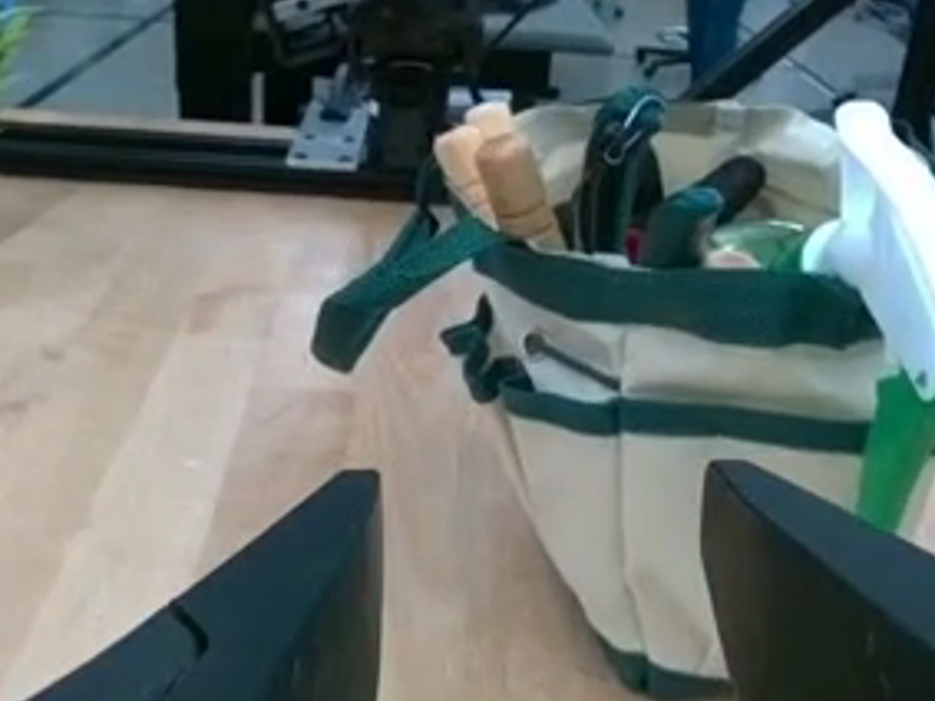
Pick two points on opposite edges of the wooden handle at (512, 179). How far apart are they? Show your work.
True size ≈ 3.2 cm
Edge pixels: (498, 136), (535, 246)
Size in the image = sqrt((535 - 498)^2 + (246 - 136)^2) = 116 px
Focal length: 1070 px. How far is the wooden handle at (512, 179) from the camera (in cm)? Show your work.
Depth = focal length * true size / size in the image = 1070 * 3.2 / 116 = 29.5 cm
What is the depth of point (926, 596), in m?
0.074
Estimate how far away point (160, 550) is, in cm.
38.1
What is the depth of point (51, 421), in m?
0.456
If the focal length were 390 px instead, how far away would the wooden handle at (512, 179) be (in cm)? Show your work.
Depth = focal length * true size / size in the image = 390 * 3.2 / 116 = 10.8 cm
